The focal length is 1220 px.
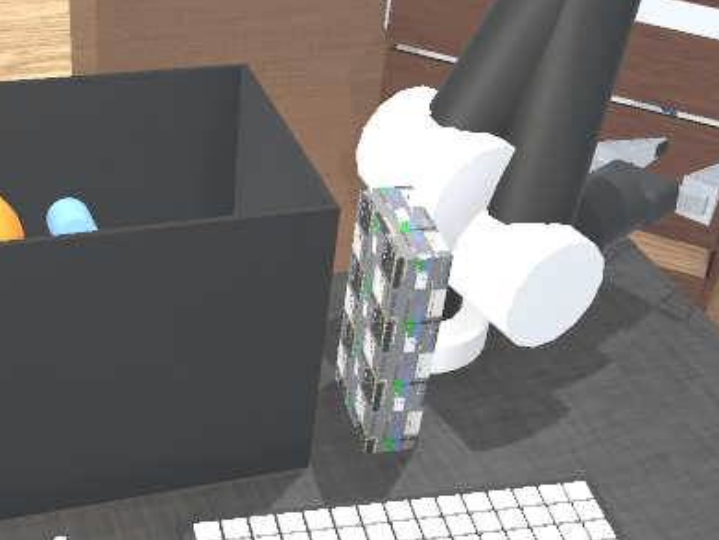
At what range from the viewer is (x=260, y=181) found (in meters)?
0.889

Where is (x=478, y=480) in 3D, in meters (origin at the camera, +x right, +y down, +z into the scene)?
(0.087, 0.153, 0.888)

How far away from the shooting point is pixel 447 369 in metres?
0.980

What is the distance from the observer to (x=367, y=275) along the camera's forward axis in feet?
2.828

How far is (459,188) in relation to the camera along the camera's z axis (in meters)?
0.886

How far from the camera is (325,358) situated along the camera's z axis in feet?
3.228

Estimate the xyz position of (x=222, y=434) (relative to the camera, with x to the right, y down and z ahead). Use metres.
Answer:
(-0.094, 0.112, 0.828)

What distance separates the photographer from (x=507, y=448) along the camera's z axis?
3.018 feet

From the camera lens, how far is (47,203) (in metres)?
0.903

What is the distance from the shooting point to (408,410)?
88.1 centimetres

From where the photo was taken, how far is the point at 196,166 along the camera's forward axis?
93.2cm
